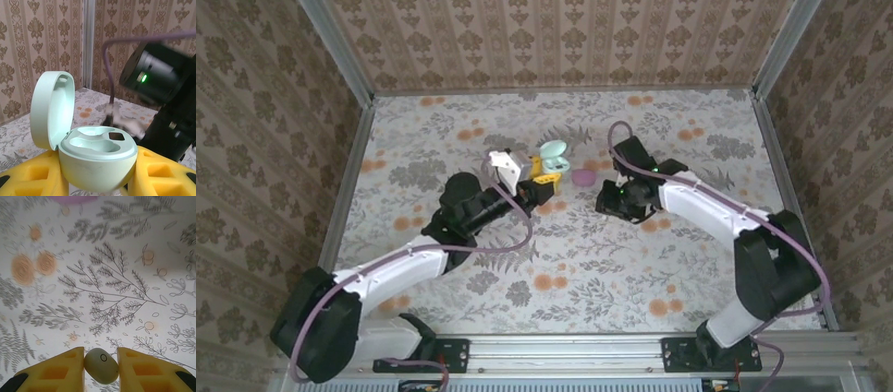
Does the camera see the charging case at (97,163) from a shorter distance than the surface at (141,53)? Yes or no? Yes.
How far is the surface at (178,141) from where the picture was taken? That's 199 mm.
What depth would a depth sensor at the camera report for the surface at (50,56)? Around 656 mm.
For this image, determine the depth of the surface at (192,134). Around 197 mm.
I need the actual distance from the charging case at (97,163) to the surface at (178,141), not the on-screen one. They're about 174 mm apart.
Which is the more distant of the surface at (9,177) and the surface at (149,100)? The surface at (149,100) is the farther one.
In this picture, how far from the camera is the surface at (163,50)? 175 mm from the camera.
